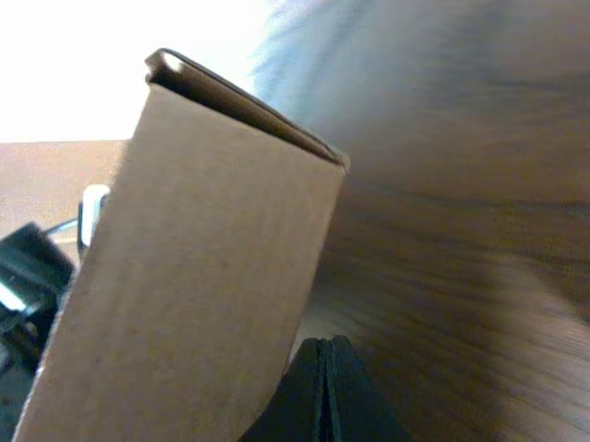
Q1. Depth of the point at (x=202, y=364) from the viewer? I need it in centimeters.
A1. approx. 8.2 cm

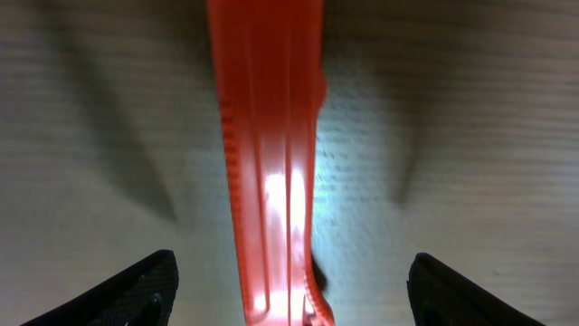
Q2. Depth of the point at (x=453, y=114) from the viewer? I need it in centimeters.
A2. approx. 8.5 cm

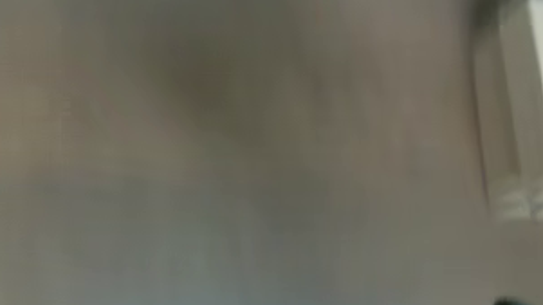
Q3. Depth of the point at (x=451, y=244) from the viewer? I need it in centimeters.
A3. approx. 46.4 cm

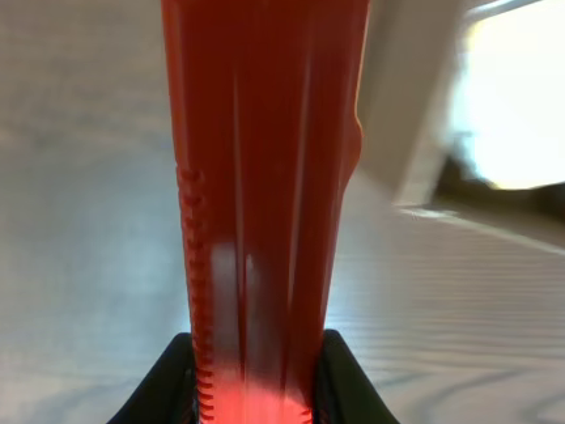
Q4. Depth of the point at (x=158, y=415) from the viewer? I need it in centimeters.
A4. approx. 5.9 cm

